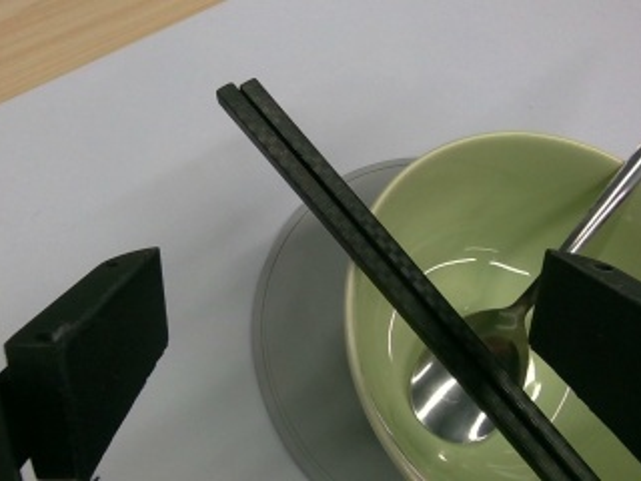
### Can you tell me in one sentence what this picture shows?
A pair of black chopsticks rests across a green bowl with a spoon inside it, set on a round grey mat on a pale surface, with two black gripper fingers at the sides.

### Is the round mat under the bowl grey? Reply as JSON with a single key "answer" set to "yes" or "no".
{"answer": "yes"}

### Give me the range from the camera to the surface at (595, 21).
10.4 inches, roughly.

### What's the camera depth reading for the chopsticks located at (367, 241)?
Roughly 4.6 inches.

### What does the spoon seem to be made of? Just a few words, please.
Shiny metal

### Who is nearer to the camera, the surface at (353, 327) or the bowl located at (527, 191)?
Pretty sure it's the surface at (353, 327).

